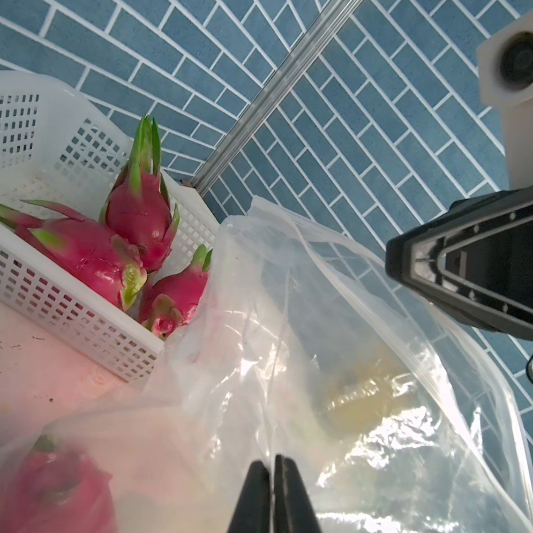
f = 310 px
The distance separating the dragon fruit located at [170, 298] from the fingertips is 10.4 in.
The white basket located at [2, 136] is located 16.9 in from the end effector's fingertips.
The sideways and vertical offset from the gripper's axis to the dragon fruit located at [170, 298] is 4.2 in left and 3.0 in down.
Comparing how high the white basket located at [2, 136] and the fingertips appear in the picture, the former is higher.
